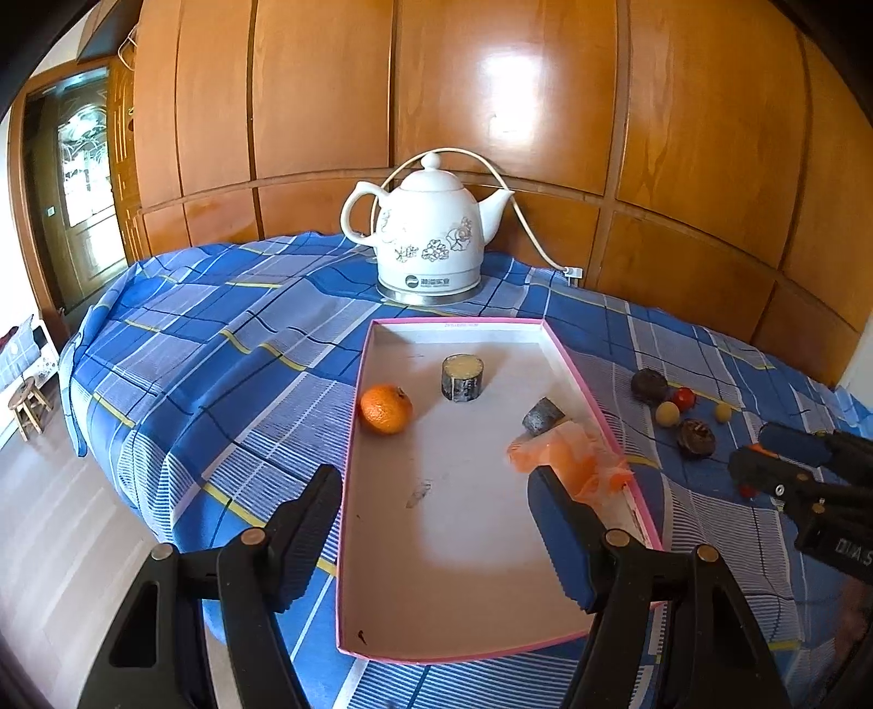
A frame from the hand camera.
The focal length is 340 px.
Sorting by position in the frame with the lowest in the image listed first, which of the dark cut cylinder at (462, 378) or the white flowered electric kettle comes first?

the dark cut cylinder

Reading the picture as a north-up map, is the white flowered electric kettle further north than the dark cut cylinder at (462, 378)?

yes

